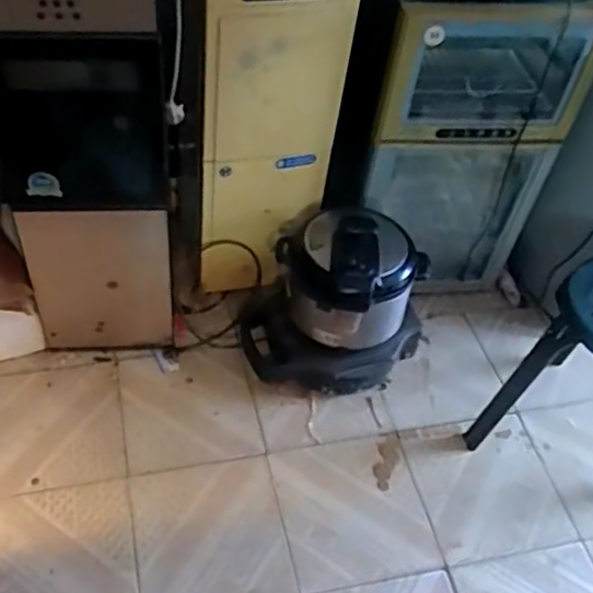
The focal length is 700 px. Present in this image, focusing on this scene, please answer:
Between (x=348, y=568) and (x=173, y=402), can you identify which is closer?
(x=348, y=568)

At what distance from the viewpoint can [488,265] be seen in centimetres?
176.5

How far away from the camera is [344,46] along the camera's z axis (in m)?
1.238

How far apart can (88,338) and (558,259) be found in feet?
3.506

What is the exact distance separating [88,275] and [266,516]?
0.602 m

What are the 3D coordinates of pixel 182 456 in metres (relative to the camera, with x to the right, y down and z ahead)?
(-0.240, 0.334, 1.455)

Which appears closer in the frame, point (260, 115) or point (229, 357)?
point (260, 115)

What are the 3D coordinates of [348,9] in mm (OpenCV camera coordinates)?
(87, -488, 1179)

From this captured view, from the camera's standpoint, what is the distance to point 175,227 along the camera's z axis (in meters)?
1.720

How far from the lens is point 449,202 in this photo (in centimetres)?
183.8

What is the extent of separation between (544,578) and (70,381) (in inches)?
41.34

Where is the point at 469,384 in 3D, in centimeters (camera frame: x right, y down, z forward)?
(39.2, 20.0, 163.3)

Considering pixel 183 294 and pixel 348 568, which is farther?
pixel 183 294

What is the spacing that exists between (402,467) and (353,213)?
0.544 m

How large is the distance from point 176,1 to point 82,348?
82.2 centimetres

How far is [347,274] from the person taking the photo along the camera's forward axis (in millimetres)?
1354

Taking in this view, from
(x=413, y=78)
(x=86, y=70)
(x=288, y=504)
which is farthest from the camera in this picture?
(x=288, y=504)

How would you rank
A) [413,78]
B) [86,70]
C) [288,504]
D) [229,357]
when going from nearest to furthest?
[86,70] → [413,78] → [288,504] → [229,357]

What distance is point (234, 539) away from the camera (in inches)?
54.20

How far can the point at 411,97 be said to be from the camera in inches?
52.23

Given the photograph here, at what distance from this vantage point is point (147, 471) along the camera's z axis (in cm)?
143.1

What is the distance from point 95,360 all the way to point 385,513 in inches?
27.84

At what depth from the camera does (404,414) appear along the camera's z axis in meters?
1.589
